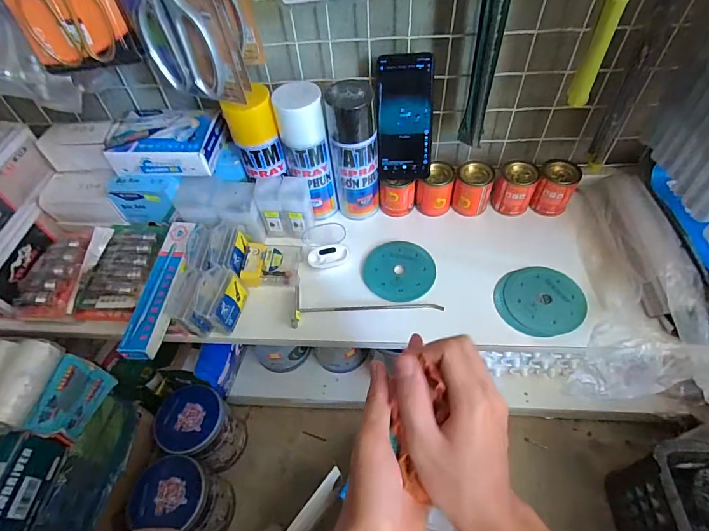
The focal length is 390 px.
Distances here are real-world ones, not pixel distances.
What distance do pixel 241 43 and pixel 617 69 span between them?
47.5cm

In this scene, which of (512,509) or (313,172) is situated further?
(313,172)

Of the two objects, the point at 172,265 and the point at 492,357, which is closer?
the point at 172,265

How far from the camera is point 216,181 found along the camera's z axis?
1.883 feet

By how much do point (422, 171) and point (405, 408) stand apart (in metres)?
0.385

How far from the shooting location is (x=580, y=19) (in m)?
0.463

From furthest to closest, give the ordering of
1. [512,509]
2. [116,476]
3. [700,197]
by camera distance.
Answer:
[116,476]
[700,197]
[512,509]

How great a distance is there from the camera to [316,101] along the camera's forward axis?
48.2cm

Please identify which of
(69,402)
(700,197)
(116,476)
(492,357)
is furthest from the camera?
(492,357)

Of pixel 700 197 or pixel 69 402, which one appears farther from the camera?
pixel 69 402

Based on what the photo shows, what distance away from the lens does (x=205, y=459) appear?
0.683 m

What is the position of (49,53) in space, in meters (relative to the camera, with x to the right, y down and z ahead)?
(-0.355, -0.247, 0.450)

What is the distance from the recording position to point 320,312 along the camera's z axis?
547mm

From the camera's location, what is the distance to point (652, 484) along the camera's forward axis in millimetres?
568

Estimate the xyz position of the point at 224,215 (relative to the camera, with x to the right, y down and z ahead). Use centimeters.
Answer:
(-18.9, -7.3, 56.0)

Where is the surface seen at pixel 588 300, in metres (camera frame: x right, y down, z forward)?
(0.315, 0.048, 0.521)

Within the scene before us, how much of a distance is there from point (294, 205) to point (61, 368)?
355mm

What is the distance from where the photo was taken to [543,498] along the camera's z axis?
2.245 feet

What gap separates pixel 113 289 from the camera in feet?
1.677

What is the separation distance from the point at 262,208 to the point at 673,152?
54.1 cm

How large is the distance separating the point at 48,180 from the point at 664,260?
86.9cm

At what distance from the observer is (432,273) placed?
0.555 meters

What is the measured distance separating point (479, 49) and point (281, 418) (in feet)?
2.483
